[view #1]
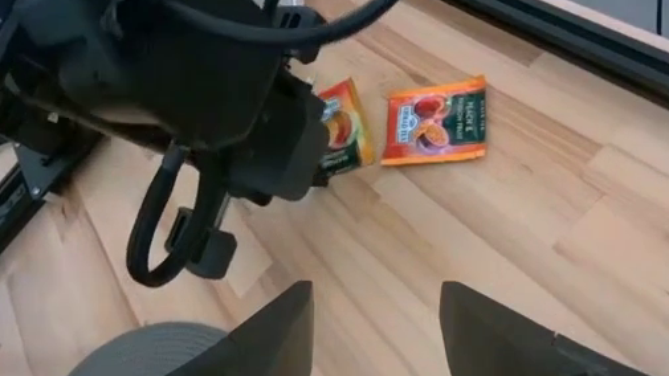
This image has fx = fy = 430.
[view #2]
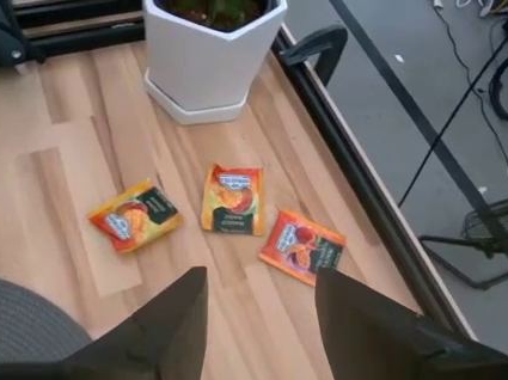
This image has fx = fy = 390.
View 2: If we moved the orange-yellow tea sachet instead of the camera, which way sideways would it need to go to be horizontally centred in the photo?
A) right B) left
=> A
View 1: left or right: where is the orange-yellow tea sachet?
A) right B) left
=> A
